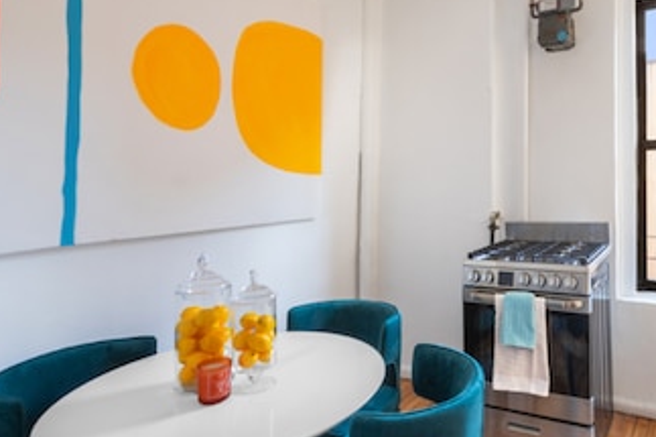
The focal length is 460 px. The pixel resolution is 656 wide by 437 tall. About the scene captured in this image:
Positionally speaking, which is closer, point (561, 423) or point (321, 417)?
point (321, 417)

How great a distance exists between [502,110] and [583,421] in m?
1.84

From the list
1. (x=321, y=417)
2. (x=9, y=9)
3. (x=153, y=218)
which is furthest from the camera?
(x=153, y=218)

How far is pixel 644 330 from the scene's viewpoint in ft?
7.42

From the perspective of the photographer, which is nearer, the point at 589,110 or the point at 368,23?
the point at 589,110

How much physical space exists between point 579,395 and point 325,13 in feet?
8.34

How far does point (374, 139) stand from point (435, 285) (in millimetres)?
1107

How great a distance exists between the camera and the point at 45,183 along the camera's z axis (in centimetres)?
186

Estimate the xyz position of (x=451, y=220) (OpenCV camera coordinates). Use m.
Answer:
(0.85, 0.01, 2.94)

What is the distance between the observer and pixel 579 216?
2.49 meters

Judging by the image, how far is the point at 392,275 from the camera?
3.25m

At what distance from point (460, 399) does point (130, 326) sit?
1.47 m

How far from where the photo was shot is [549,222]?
2.59 m

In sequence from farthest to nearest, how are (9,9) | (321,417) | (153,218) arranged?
1. (153,218)
2. (9,9)
3. (321,417)

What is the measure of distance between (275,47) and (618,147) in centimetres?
202

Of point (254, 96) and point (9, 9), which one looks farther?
point (254, 96)

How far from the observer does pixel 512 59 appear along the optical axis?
2693 millimetres

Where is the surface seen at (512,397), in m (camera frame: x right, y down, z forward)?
(0.89, 0.84, 2.07)

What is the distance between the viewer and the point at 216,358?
1.43 meters

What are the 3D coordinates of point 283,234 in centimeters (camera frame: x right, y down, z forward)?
(-19, 8, 271)

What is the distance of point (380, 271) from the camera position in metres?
3.33

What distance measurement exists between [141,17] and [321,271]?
162 cm

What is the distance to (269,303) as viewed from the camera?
1.79 m
